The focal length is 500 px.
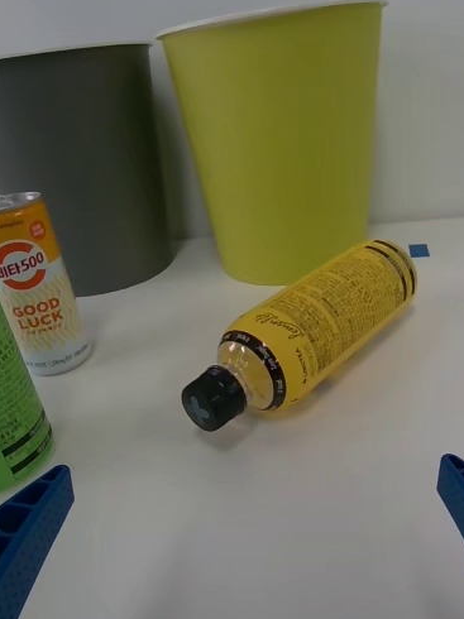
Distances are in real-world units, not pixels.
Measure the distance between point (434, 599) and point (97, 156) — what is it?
442mm

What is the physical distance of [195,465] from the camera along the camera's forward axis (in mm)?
280

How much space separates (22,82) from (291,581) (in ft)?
1.415

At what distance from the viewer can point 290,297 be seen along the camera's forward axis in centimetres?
30.8

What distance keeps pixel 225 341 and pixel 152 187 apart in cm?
29.5

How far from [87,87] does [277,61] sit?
17.4cm

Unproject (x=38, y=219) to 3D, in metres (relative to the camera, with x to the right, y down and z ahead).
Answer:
(-0.135, -0.063, 0.355)

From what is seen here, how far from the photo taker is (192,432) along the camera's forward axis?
1.010 ft

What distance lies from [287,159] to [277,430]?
0.786 feet

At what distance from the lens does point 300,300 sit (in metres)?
0.307

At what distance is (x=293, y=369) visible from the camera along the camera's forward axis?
0.921 feet

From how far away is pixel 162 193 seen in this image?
0.564 metres

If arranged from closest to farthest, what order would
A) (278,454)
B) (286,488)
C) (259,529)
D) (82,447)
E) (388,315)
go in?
(259,529), (286,488), (278,454), (82,447), (388,315)

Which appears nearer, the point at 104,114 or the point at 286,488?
the point at 286,488

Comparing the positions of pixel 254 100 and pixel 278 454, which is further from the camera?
pixel 254 100

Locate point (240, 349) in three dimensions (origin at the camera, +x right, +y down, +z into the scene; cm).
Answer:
(0.5, 2.3, 28.5)

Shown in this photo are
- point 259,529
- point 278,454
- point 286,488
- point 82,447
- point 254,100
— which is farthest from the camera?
point 254,100

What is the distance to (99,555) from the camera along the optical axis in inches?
9.27

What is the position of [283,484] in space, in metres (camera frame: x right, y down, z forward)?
(0.027, 0.093, 0.257)

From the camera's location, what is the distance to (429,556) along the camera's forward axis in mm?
206

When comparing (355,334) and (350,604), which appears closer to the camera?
(350,604)

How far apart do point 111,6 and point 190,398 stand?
1.584ft

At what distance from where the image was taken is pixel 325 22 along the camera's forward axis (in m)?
0.371
